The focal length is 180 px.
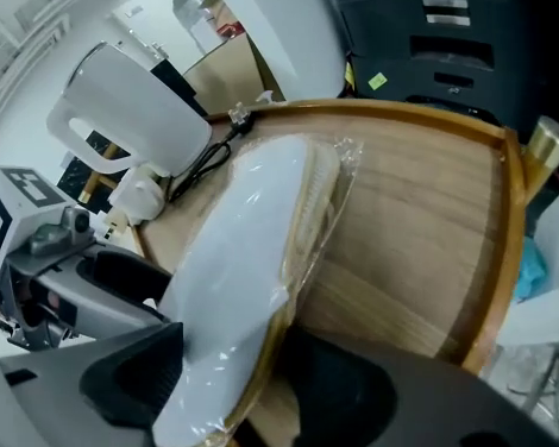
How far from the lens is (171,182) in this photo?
12.48 inches

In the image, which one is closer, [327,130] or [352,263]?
[352,263]

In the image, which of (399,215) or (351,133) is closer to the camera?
(399,215)

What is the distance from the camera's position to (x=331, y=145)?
6.65 inches

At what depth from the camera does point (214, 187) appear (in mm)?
233

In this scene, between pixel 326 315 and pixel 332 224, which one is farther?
pixel 332 224

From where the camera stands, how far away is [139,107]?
8.17 inches

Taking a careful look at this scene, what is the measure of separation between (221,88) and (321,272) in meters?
0.819

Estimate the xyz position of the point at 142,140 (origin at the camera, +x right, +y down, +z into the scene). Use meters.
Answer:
(-0.225, -0.151, 0.239)

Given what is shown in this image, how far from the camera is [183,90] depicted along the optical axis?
0.460m

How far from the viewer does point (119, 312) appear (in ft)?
0.236

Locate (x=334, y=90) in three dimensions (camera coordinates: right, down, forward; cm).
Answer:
(24.6, -53.5, 66.9)

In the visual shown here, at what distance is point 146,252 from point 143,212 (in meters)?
0.079

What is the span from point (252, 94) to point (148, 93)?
46.2 centimetres

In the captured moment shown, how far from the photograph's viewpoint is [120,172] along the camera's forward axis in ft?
1.260

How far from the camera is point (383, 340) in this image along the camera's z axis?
8.5 cm

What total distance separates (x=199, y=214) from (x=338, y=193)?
16.8 cm

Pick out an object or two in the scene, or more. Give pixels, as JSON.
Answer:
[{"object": "slippers", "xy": [245, 249]}]
